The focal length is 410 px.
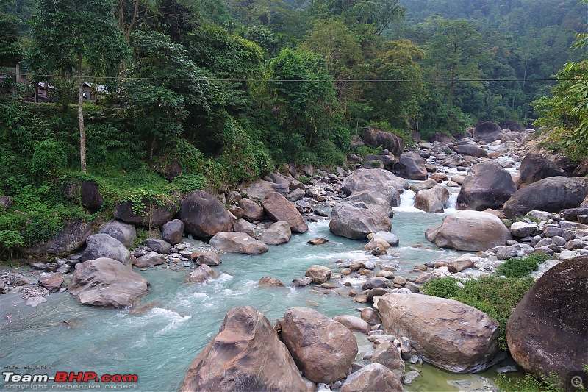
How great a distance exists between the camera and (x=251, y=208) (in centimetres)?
1719

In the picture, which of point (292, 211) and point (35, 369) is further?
point (292, 211)

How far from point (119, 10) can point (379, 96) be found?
22.8 metres

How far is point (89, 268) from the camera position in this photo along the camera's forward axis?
10328mm

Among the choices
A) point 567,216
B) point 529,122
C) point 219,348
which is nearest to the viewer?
point 219,348

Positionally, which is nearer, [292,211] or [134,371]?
[134,371]

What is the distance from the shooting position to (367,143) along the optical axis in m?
33.3

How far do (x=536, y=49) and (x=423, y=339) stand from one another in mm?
72606

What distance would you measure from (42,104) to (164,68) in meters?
4.96

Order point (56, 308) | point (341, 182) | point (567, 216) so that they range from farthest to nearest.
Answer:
point (341, 182)
point (567, 216)
point (56, 308)

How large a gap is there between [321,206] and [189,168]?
7.07m

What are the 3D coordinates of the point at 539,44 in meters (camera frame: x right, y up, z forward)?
(39.96, 24.68, 66.81)

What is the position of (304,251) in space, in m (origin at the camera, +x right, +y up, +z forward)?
(0.37, -1.93, 14.15)

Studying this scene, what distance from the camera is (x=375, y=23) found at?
44844 mm

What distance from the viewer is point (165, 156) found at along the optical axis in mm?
16797

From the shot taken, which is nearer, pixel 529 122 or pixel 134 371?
pixel 134 371

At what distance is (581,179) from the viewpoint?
17203 millimetres

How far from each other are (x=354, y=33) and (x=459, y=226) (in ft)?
90.9

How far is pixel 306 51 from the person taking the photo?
29.2m

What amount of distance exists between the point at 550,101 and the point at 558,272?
23.0 meters

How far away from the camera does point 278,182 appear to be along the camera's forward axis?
21.7 m

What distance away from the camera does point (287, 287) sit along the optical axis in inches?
431

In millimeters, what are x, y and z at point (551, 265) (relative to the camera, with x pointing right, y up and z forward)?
(6693, -1795, 10648)
